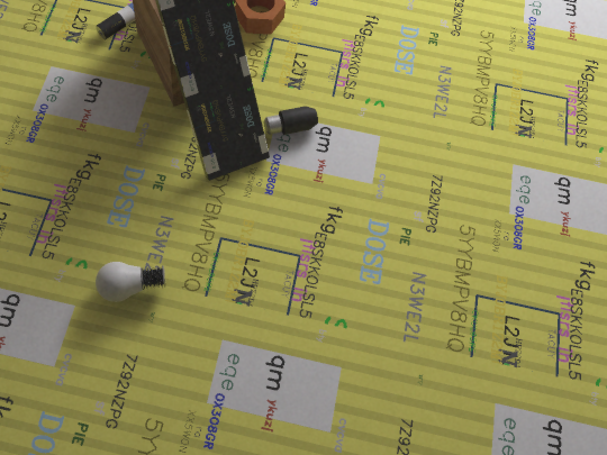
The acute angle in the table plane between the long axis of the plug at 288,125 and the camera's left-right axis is 16 deg.
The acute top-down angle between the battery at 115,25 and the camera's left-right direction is 44 deg.
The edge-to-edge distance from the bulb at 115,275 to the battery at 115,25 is 213 mm.
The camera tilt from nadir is 25 deg.
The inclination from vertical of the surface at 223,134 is 37 deg.
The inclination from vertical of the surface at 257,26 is 0 deg.
